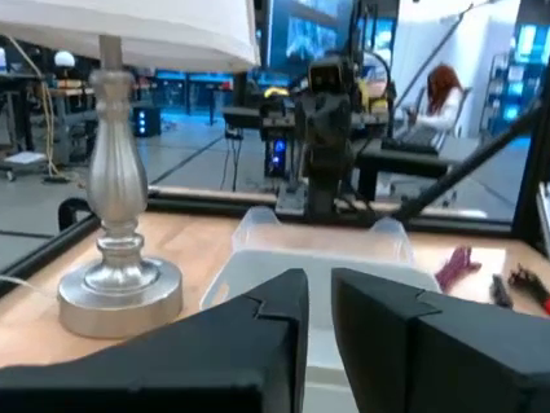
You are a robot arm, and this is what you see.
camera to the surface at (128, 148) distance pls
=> 41.9 cm
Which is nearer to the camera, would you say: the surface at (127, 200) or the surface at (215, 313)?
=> the surface at (215, 313)
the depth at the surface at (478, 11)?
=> 432.9 cm
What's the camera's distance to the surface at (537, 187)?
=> 73.1 cm
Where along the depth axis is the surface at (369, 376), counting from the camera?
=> 7.7 cm
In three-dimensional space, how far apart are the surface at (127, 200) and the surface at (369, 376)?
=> 38.5 cm
